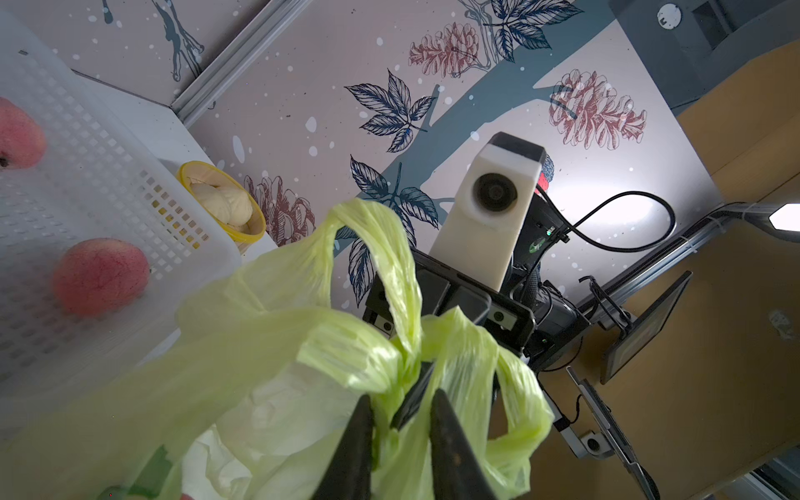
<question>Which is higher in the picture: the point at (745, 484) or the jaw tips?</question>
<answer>the jaw tips</answer>
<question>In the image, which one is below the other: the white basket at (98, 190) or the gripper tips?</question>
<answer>the gripper tips</answer>
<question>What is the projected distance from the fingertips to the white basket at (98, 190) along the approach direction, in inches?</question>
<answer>about 10.0 in</answer>
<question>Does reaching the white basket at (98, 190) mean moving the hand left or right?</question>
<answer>left</answer>
